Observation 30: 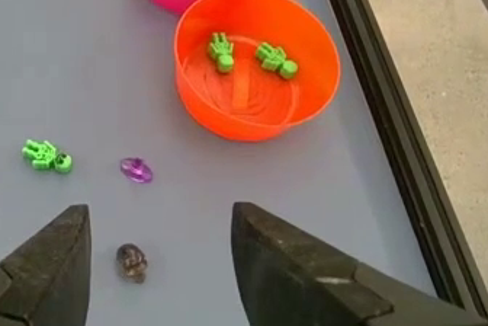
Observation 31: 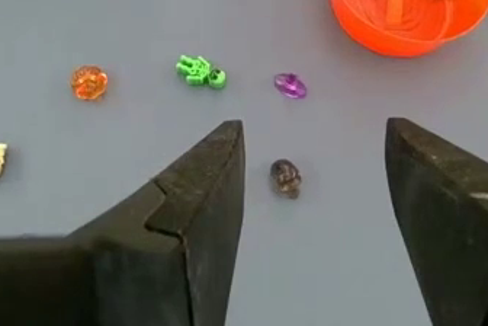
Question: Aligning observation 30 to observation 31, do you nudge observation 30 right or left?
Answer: right

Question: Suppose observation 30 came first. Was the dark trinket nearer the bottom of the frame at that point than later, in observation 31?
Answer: yes

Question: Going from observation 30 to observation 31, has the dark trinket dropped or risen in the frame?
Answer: risen

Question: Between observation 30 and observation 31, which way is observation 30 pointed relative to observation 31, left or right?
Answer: right

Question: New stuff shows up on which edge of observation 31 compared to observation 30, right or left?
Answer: left

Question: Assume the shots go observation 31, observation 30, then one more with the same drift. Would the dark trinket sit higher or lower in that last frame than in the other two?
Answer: lower

